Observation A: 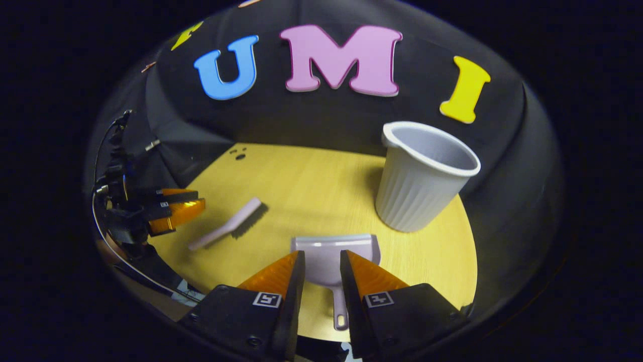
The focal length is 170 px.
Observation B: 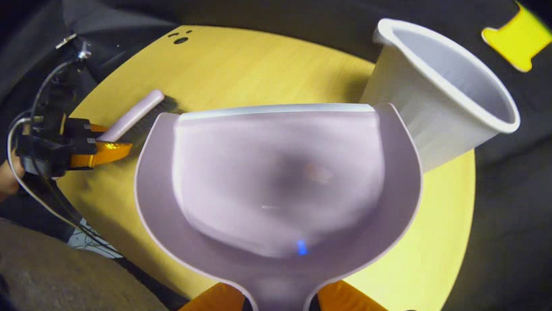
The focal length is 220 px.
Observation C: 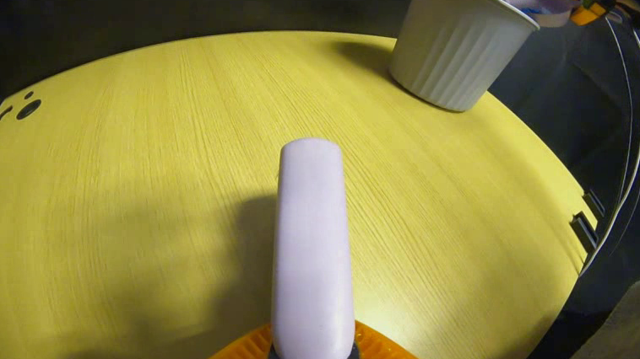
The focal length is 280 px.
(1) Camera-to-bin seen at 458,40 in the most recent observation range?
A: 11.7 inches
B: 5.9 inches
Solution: A
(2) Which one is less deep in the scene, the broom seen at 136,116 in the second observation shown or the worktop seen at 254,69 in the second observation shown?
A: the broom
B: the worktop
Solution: A
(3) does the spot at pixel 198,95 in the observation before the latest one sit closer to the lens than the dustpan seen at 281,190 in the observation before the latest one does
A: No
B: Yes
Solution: A
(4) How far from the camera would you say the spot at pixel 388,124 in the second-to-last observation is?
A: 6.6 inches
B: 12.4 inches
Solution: A
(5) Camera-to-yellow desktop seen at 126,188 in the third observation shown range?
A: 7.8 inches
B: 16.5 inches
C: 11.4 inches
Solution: A
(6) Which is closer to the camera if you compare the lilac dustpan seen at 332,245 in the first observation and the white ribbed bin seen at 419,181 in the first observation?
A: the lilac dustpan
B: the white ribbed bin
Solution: B
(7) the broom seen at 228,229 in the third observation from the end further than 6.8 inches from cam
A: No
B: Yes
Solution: B
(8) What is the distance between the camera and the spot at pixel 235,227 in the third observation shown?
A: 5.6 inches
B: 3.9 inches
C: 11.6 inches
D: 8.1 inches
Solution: D
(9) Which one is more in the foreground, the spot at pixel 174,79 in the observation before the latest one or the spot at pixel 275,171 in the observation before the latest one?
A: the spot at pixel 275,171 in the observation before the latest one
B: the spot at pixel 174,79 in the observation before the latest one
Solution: A
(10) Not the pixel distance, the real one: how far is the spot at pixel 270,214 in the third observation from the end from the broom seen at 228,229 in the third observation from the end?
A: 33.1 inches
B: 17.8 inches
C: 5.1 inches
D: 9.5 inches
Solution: C
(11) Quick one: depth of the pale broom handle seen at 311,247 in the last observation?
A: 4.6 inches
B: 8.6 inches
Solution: A
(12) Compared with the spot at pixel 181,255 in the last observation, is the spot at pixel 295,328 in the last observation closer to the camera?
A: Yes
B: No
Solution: A
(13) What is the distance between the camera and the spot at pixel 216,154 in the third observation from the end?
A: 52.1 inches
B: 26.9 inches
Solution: B
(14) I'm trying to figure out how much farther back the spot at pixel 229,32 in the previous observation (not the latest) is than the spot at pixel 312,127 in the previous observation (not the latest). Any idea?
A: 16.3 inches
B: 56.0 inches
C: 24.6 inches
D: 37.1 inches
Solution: A
